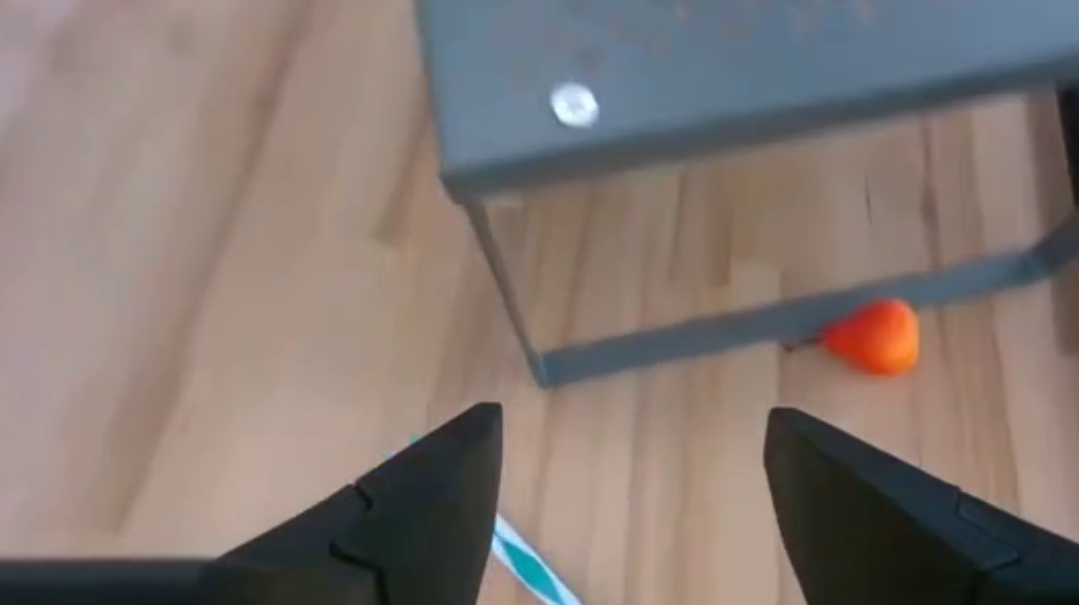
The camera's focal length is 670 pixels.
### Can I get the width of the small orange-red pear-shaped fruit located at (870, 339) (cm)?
3.6 cm

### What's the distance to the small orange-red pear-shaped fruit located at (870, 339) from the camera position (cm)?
25.8 cm

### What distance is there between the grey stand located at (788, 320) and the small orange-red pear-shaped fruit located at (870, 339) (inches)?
1.4 in

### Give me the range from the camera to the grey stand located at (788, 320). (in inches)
11.1 in

